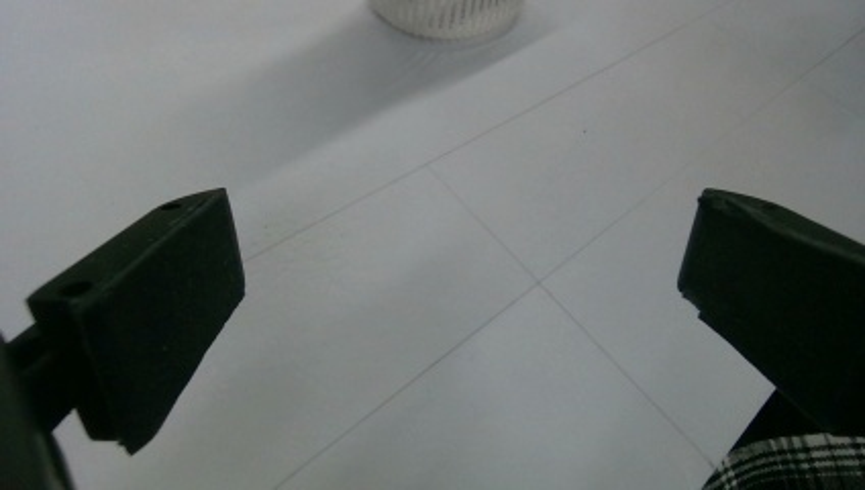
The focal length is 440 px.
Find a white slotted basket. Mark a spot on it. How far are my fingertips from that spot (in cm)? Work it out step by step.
Where the fingertips would meet: at (452, 226), depth ≈ 10.8 cm
White slotted basket: at (431, 23), depth ≈ 30.1 cm
Forward = object depth - fingertip depth = 30.1 - 10.8 = 19.3 cm
Right of the fingertips ≈ -0.6 cm
Down from the fingertips ≈ -14.7 cm
Distance = √(forward² + right² + down²) = √(19.3² + (-0.6)² + (-14.7)²) = 24.3 cm
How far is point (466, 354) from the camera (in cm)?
20.2
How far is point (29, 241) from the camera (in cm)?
20.3
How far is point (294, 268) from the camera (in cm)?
21.4
